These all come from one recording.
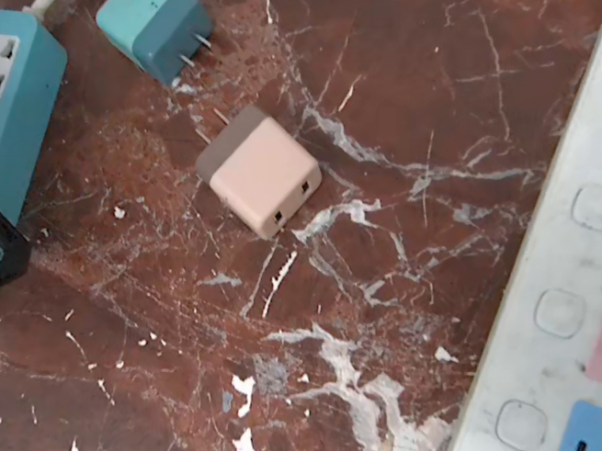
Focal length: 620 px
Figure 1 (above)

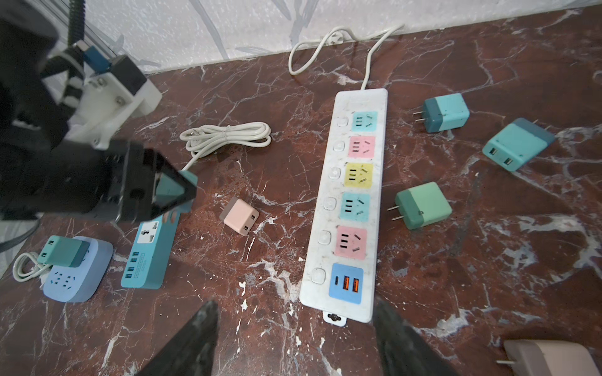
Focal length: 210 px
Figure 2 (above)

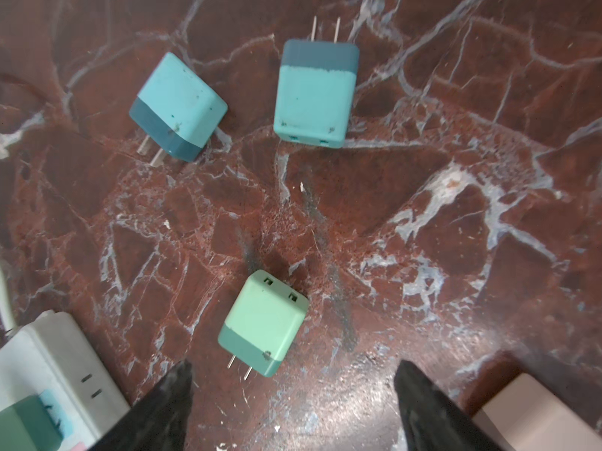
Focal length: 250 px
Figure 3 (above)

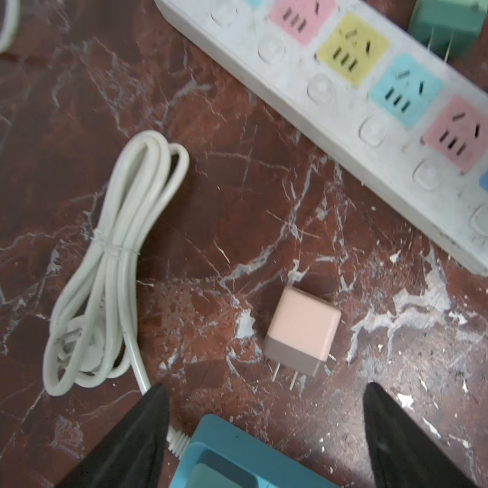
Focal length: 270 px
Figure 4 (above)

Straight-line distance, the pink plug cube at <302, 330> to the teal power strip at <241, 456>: 9.0 cm.
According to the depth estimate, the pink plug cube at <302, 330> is 17.6 cm from the camera.
